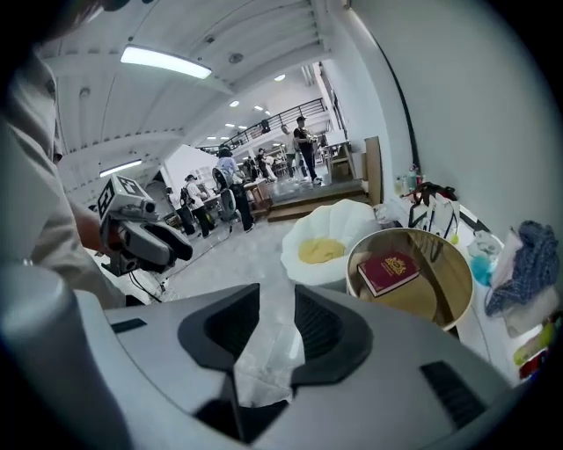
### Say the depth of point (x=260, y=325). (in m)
0.86

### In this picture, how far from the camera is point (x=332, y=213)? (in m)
1.24

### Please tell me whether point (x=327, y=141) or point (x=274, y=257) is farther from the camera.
point (x=327, y=141)

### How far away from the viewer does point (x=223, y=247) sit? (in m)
2.25

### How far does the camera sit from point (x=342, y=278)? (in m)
0.70

